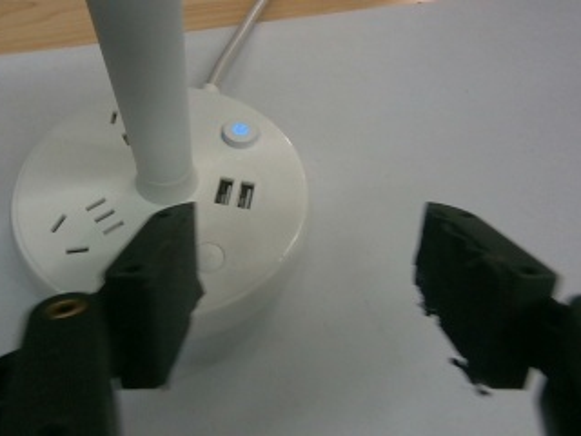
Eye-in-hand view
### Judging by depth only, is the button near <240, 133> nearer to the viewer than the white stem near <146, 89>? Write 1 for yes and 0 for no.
0

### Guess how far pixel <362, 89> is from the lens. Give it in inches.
Around 9.9 inches.

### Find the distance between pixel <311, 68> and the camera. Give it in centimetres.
Close to 25.6 centimetres.

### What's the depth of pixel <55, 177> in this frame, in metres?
I'd estimate 0.150 metres.

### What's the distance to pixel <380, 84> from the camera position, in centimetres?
Depth: 25.8 centimetres.

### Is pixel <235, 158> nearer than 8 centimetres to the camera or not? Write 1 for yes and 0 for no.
0

